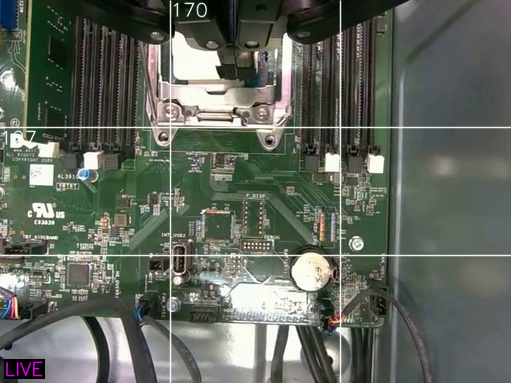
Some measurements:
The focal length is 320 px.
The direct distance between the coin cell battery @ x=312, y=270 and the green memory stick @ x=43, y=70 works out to 16.0 centimeters.
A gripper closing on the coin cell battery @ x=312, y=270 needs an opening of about 2.3 centimeters.
